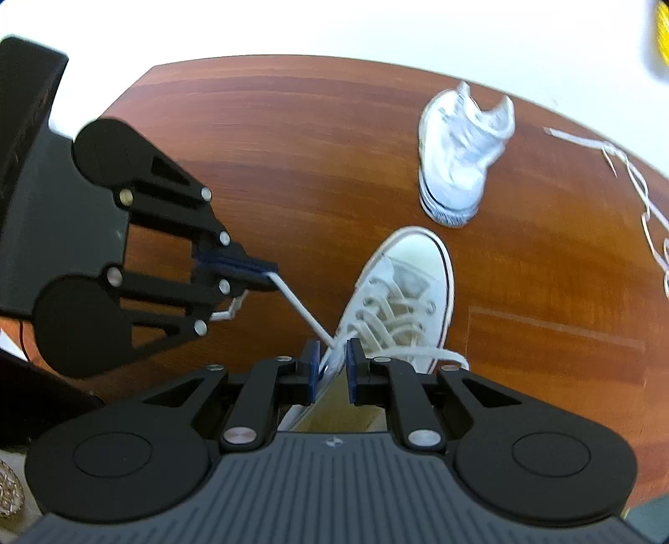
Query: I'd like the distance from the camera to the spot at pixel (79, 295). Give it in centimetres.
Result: 9.9 cm
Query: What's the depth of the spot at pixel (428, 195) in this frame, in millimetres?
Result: 325 mm
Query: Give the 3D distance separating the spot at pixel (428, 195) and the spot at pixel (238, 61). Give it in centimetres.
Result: 53.7 cm
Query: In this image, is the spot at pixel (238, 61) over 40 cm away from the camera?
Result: Yes
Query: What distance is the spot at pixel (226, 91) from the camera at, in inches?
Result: 19.3 in
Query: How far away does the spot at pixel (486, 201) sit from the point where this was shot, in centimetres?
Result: 35.5 cm
